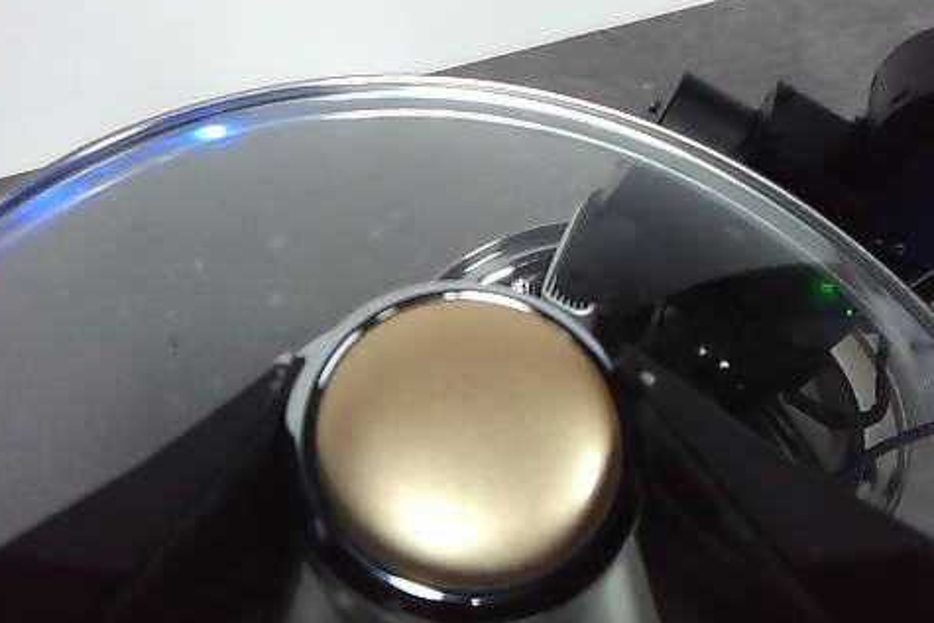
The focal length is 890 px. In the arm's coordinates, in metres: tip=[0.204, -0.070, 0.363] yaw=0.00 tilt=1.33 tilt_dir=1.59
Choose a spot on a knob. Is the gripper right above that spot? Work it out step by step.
Knob: pixel (465, 443)
Going straight down, the gripper lands at: (460, 382)
Error right in the image ≈ 0.001 m
Error up in the image ≈ -0.026 m
Image right, in the arm's axes = (cos(yaw), sin(yaw)) = (cos(0.00), sin(0.00)) = (1.000, 0.000)
Image up, in the arm's axes = (-sin(yaw), cos(yaw)) = (0.000, 1.000)
Move = error right × image right + error up × image up = 0.001 × (1.000, 0.000) + (-0.026) × (0.000, 1.000) = (0.001, -0.026) m
Target = tip + move = (0.204, -0.070) + (0.001, -0.026) = (0.205, -0.096) m
Length of the move = √(0.001² + (-0.026)²) = 0.026 m
Lined up (within 0.02 m)? 0.026 ≥ 0.02, so no
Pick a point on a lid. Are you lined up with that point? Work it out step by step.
Lid: pixel (174, 262)
Going straight down, the gripper lands at: (460, 382)
Error right in the image ≈ -0.063 m
Error up in the image ≈ 0.057 m
Image right, in the arm's axes = (cos(yaw), sin(yaw)) = (cos(0.00), sin(0.00)) = (1.000, 0.000)
Image up, in the arm's axes = (-sin(yaw), cos(yaw)) = (0.000, 1.000)
Move = error right × image right + error up × image up = -0.063 × (1.000, 0.000) + 0.057 × (0.000, 1.000) = (-0.063, 0.057) m
Target = tip + move = (0.204, -0.070) + (-0.063, 0.057) = (0.141, -0.013) m
Length of the move = √((-0.063)² + 0.057²) = 0.085 m
Lined up (within 0.02 m)? 0.085 ≥ 0.02, so no
